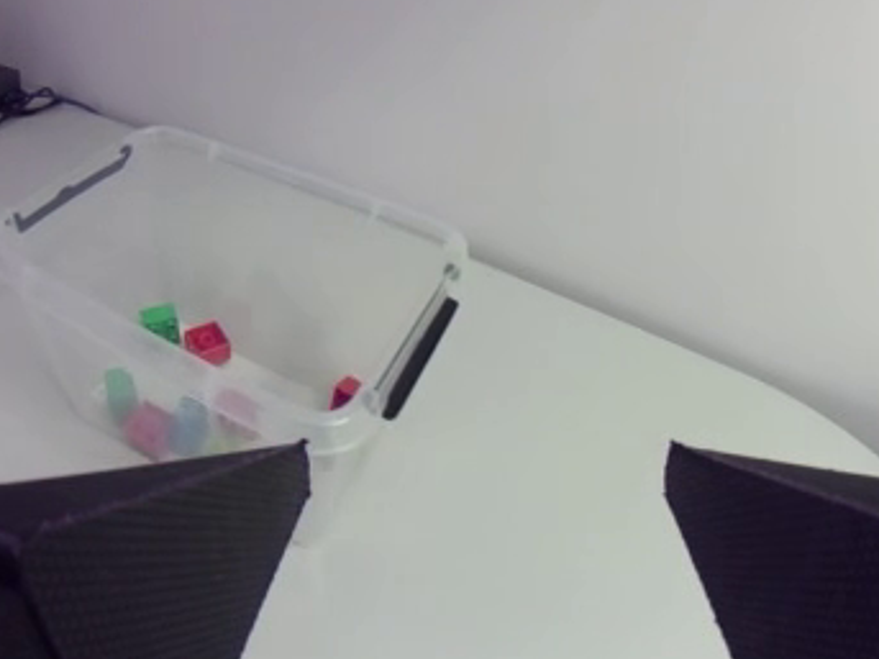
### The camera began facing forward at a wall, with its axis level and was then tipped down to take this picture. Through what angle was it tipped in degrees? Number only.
41

